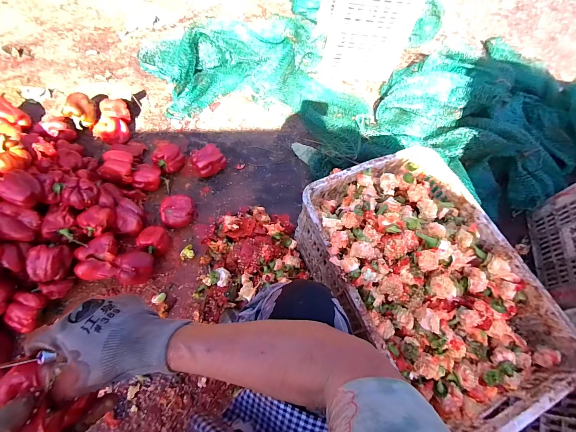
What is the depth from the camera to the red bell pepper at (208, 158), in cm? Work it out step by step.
Opposite edges: (192, 170), (223, 154)
Physical span across the line of sight ≈ 9.8 cm
Span in pixels = √((223 − 192)² + (170 − 154)²) = 35 px
Focal length ≈ 290 px
Depth = focal length × physical span ÷ span in pixels = 290 × 9.8 ÷ 35 = 81.2 cm
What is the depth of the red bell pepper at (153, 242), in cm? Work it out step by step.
Opposite edges: (135, 240), (171, 240)
Physical span across the line of sight ≈ 8.4 cm
Span in pixels = 171 − 135 = 36 px
Depth = focal length × physical span ÷ span in pixels = 290 × 8.4 ÷ 36 = 67.7 cm
